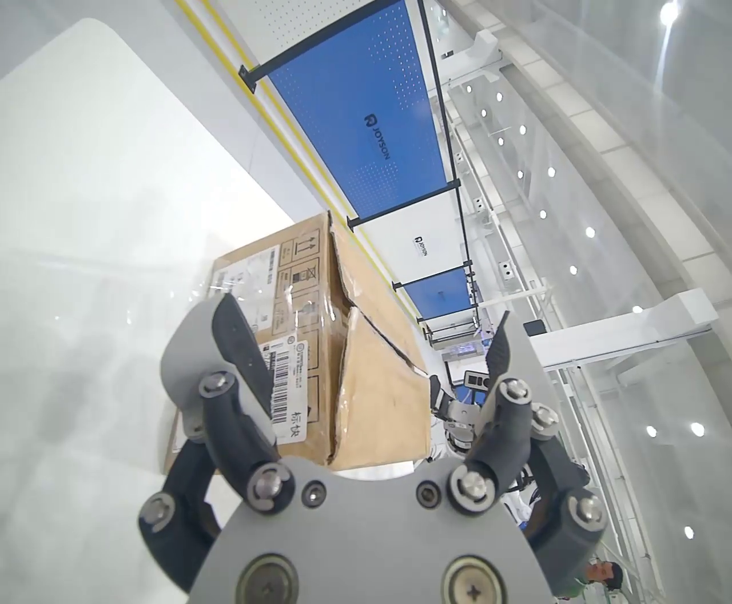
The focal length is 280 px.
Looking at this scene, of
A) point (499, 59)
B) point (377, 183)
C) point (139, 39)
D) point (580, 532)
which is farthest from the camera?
point (499, 59)

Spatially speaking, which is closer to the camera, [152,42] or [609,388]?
[152,42]

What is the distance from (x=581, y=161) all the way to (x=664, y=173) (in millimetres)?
1545

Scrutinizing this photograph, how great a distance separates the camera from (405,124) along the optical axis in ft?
6.61

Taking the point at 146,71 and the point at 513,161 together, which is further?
the point at 513,161

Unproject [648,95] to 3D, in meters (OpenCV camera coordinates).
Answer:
(4.213, -3.177, 3.667)

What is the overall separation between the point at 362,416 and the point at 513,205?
7338 millimetres

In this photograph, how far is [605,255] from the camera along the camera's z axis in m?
4.86

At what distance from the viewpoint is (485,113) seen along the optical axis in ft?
22.19

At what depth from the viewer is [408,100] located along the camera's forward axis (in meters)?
1.88

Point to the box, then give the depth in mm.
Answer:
[307, 268], 256 mm

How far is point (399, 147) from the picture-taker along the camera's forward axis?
85.15 inches

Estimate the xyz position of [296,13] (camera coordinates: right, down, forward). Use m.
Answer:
(-0.453, -1.677, 1.477)

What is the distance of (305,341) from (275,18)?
7.180ft

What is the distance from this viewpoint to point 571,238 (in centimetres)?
554.5

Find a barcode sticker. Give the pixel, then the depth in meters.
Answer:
(289, 378), 0.212 meters

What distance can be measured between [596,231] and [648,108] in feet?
6.80

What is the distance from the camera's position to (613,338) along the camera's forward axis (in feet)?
13.94

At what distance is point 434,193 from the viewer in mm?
2530
